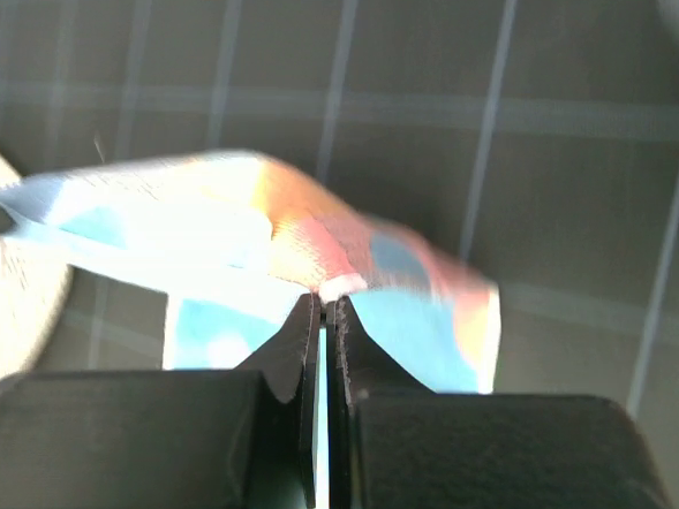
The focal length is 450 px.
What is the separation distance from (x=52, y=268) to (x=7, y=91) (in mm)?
221

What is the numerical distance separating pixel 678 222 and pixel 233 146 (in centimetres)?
29.4

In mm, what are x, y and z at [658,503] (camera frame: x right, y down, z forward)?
(21, 16, 30)

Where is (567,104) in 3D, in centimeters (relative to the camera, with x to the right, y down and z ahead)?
(13.1, -8.6, 25.7)

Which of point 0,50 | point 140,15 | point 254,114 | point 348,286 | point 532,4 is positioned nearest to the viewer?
point 348,286

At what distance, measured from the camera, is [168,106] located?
0.380m

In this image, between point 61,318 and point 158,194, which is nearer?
point 158,194

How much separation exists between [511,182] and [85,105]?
390 millimetres

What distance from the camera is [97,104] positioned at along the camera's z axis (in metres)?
0.416

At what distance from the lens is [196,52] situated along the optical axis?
367 millimetres

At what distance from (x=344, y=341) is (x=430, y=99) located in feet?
0.758

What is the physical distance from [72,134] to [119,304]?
17.6 cm

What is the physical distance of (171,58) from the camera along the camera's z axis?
0.379m

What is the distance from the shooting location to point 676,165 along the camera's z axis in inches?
9.33

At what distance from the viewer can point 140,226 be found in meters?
0.205

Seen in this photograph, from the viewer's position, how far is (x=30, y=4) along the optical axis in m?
0.456

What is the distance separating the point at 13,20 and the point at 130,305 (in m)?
0.344

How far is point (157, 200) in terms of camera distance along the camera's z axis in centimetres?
20.4

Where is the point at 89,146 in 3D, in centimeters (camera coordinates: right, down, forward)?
(-23.8, -10.2, 42.1)

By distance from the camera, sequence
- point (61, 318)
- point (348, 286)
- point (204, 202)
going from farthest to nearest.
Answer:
point (61, 318)
point (204, 202)
point (348, 286)

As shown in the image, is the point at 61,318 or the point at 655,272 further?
the point at 61,318

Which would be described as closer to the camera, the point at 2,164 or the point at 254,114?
the point at 254,114

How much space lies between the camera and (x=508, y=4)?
0.884 ft
